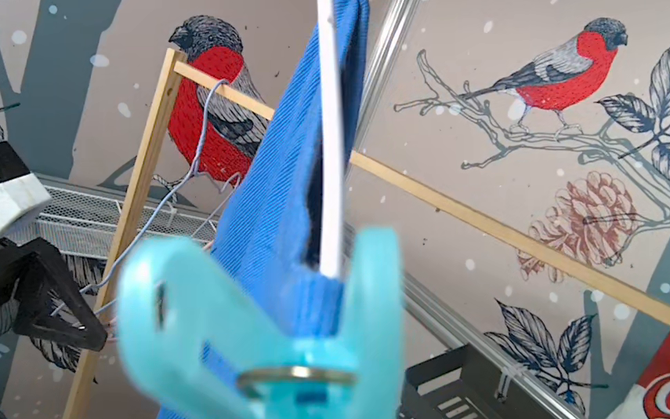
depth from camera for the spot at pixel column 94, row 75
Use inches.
Around 28.6 in.
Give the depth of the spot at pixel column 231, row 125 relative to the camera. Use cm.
Around 87.8 cm.
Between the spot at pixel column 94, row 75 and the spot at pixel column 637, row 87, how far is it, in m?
Around 0.722 m.
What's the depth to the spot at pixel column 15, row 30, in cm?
Around 65.2 cm.
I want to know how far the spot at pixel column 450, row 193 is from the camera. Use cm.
Around 85.2 cm.
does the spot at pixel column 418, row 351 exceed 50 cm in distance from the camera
Yes.
